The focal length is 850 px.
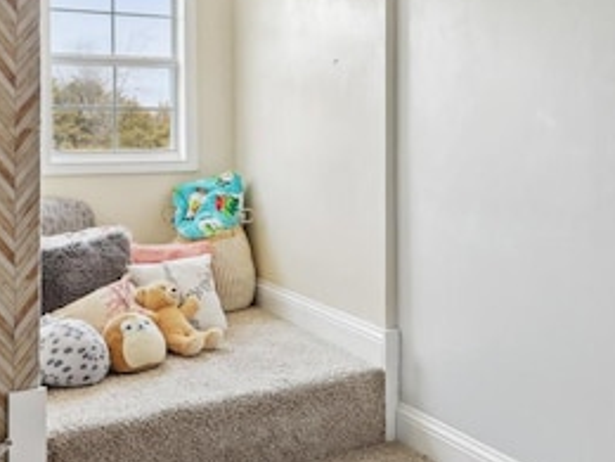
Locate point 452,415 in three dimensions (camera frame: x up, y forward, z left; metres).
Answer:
(-0.59, 2.78, -0.47)

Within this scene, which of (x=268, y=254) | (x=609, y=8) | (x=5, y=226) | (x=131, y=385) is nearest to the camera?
(x=609, y=8)

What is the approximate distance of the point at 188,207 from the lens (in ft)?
13.6

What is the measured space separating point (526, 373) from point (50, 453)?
4.38 ft

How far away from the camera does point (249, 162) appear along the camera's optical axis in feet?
13.6

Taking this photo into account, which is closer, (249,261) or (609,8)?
(609,8)

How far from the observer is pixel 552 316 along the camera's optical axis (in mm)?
2332

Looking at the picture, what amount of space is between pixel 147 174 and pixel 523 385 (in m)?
2.30

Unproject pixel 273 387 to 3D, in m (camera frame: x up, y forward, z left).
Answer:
(-0.50, 2.91, 0.10)

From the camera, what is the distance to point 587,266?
2.18 meters

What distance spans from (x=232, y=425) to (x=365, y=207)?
867 millimetres

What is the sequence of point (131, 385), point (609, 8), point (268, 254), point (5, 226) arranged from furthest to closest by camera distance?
point (268, 254)
point (131, 385)
point (5, 226)
point (609, 8)

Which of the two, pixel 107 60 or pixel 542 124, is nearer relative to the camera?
pixel 542 124

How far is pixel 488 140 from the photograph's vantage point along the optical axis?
2527mm

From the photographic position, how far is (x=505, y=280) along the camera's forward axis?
2.50 meters

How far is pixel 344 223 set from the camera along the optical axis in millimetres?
3303

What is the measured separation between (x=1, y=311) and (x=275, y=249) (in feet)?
5.08

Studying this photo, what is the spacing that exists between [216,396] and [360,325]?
624 mm

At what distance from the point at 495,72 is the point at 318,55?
1.11 m

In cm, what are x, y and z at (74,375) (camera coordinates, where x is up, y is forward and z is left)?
(-46, 304, 73)

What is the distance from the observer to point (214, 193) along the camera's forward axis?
4.12 metres

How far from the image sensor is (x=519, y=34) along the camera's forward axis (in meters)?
2.35
